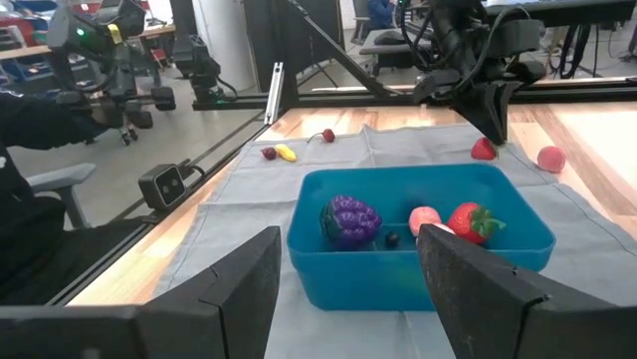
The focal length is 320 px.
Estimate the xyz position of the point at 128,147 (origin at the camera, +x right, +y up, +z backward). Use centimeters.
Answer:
(-182.8, 32.7, -308.1)

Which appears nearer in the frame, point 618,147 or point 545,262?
point 545,262

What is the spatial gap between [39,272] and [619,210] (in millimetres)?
892

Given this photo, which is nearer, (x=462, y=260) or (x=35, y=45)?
(x=462, y=260)

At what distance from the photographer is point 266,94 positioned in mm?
829

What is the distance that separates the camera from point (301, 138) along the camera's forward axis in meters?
0.608

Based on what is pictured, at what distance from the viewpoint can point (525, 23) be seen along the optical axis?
35.9cm

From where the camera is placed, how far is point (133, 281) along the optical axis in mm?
317

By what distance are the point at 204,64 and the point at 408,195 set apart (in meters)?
0.687

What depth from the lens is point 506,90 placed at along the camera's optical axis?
1.318ft

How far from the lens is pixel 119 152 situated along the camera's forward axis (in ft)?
9.831

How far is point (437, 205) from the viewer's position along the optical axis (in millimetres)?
326

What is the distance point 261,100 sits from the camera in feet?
2.664

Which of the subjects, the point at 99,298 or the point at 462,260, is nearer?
the point at 462,260

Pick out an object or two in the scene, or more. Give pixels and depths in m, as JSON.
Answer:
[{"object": "strawberry", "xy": [476, 221], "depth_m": 0.284}]

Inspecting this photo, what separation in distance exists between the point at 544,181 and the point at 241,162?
0.431 m

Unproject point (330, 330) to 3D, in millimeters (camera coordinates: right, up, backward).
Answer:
(9, -113, -245)

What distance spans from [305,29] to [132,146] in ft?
9.762
